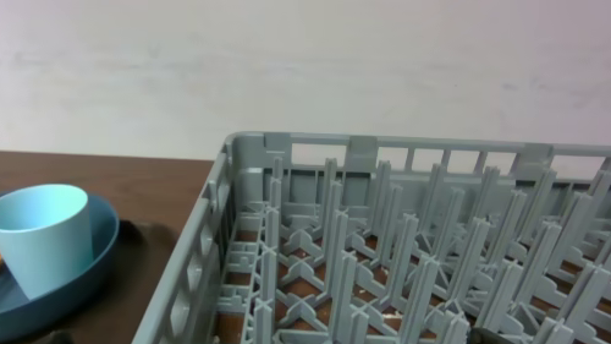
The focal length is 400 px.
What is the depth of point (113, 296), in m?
0.352
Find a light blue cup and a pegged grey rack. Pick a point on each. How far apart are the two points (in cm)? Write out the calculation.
Light blue cup: at (38, 255), depth ≈ 29.2 cm
Pegged grey rack: at (478, 249), depth ≈ 32.5 cm
Difference in the image plane ≈ 34.4 cm
Depth difference = 32.5 − 29.2 = 3.3 cm
Distance = √(difference in the image plane² + depth difference²) = √(34.4² + 3.3²) = 34.6 cm
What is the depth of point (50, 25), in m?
0.543
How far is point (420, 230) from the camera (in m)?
0.437
